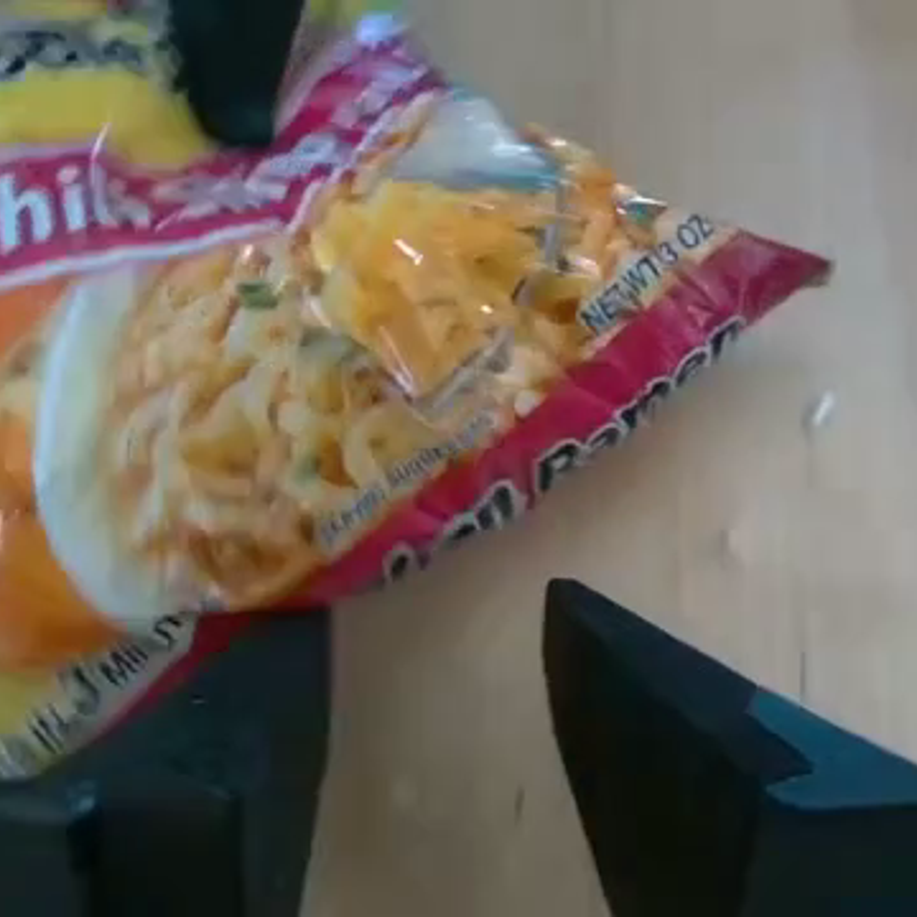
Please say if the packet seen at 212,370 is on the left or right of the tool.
left
